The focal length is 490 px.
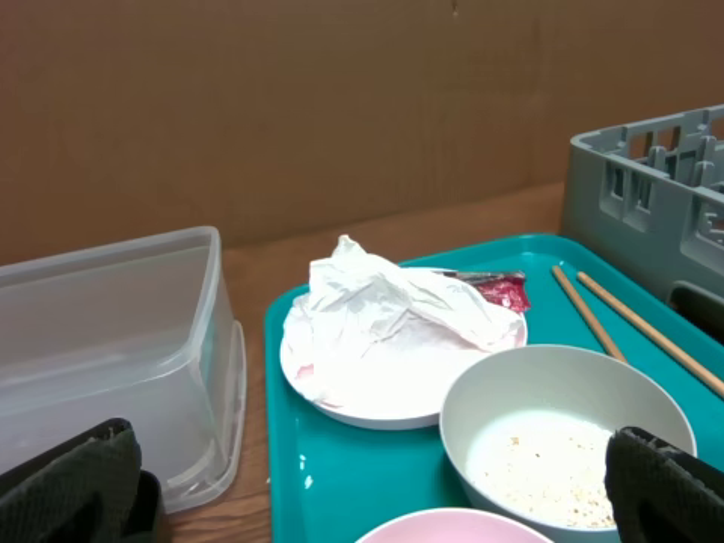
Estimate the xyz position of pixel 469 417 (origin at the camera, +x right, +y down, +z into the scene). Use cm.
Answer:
(6.0, 8.1, 27.1)

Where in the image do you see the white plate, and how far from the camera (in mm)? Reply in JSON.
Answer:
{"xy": [374, 383], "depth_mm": 351}

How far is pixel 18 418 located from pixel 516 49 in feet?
1.896

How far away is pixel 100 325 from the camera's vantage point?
1.350 feet

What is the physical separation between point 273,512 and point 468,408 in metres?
0.119

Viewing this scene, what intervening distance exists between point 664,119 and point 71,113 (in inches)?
24.35

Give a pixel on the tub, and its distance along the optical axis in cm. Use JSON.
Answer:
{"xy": [58, 362], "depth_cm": 42.5}

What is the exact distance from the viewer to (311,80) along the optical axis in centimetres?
54.5

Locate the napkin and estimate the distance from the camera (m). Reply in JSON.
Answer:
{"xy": [389, 299], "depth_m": 0.335}

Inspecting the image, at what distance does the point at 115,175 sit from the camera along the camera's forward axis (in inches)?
22.20

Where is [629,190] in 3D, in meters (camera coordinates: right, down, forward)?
(0.224, -0.067, 0.401)

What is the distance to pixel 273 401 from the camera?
0.337m

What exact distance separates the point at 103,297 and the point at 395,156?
36.0 centimetres

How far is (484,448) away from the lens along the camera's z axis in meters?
0.272

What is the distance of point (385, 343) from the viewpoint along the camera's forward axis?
34.5cm

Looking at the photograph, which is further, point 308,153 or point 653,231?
point 308,153

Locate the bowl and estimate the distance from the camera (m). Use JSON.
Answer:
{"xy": [554, 438], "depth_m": 0.277}

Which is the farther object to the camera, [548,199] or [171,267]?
[548,199]

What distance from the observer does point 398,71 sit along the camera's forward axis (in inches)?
21.82

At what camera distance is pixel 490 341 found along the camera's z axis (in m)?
0.348

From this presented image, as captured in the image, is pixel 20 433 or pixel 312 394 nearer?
pixel 20 433
